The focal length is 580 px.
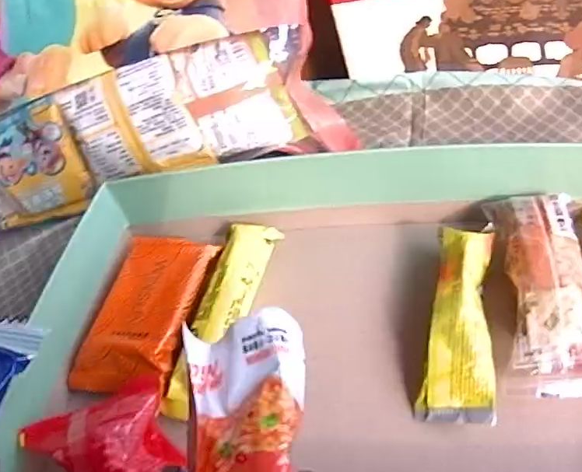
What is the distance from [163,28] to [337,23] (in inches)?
5.43

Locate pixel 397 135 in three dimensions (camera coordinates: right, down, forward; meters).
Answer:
(0.081, -0.078, 0.434)

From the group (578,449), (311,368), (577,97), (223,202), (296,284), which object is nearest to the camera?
(578,449)

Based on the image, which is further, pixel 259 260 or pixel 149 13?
pixel 149 13

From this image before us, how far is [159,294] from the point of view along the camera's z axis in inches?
12.91

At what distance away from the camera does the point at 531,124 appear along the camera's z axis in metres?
0.41

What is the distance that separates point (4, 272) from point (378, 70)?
34.1 cm

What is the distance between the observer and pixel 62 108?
0.41 meters

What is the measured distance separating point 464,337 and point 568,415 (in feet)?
0.20

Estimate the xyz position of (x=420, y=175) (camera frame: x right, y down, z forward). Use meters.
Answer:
(0.075, -0.037, 0.331)

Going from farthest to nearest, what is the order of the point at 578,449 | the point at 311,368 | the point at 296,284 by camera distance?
the point at 296,284, the point at 311,368, the point at 578,449

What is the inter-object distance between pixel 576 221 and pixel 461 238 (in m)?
0.08

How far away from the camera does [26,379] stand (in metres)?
0.28

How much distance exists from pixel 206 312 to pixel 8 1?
296mm

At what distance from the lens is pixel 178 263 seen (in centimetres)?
34.3

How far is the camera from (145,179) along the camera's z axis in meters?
0.36

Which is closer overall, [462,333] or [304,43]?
[462,333]

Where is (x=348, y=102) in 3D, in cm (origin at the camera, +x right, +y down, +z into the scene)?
(4.8, -11.1, 46.9)

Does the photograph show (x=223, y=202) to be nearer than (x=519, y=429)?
No

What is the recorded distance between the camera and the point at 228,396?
14.0cm

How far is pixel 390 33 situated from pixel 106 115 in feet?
0.74

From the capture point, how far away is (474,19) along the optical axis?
42.0cm

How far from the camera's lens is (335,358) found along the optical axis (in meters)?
0.29
